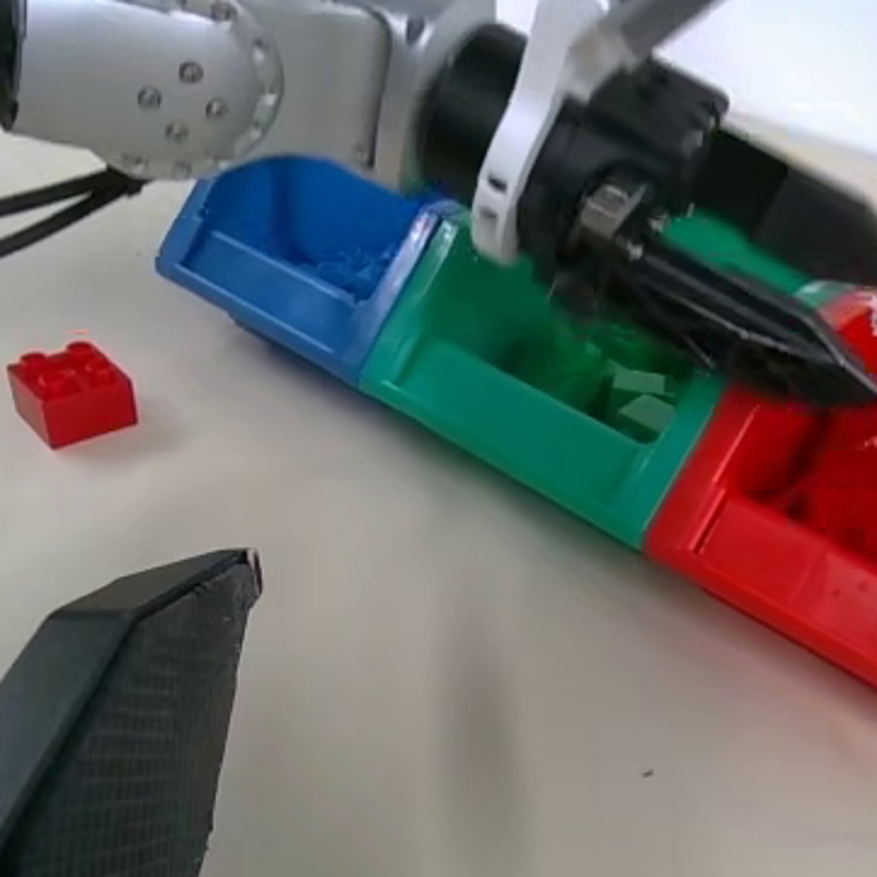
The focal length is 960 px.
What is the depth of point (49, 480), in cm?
31.4
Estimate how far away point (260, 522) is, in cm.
30.7
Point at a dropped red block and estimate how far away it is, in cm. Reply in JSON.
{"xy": [71, 396], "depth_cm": 32.4}
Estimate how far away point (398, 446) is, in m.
0.349
